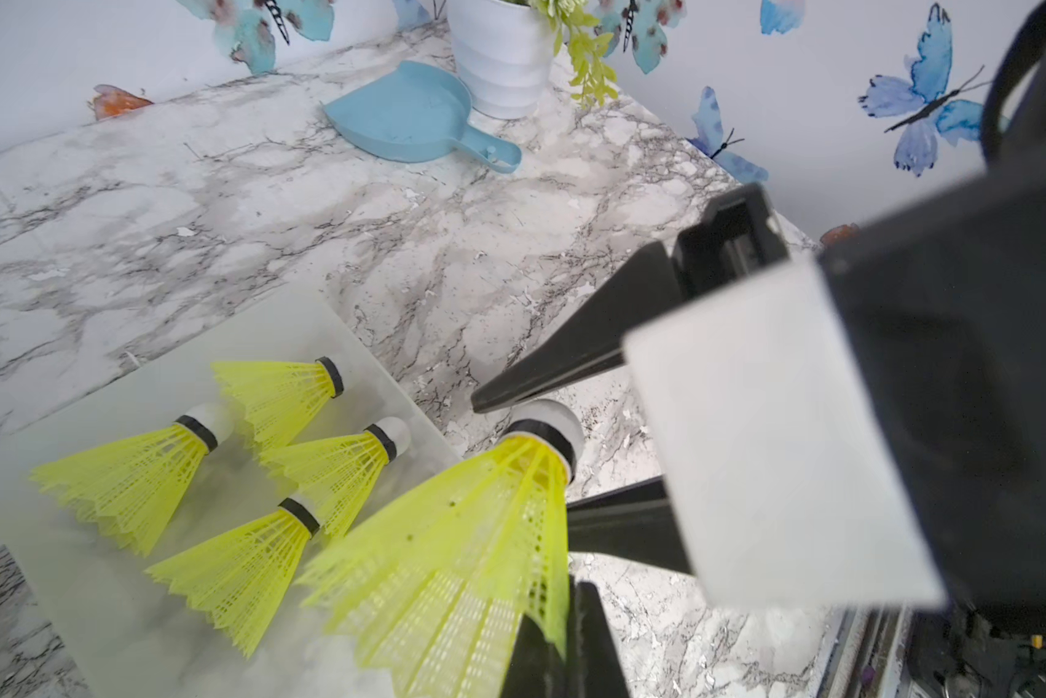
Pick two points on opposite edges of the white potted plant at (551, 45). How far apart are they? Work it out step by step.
Physical size ~ 15.6 cm
Edge pixels: (454, 56), (609, 39)
Size in pixels = sqrt((609 - 454)**2 + (56 - 39)**2) = 156 px
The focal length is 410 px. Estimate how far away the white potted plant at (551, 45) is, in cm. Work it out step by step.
Distance = focal length * physical size / size in pixels = 410 * 15.6 / 156 = 41.0 cm
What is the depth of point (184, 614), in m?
0.23
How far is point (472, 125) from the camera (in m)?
0.45
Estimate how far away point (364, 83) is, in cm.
44.8
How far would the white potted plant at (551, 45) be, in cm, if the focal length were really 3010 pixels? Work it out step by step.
Distance = focal length * physical size / size in pixels = 3010 * 15.6 / 156 = 301.0 cm
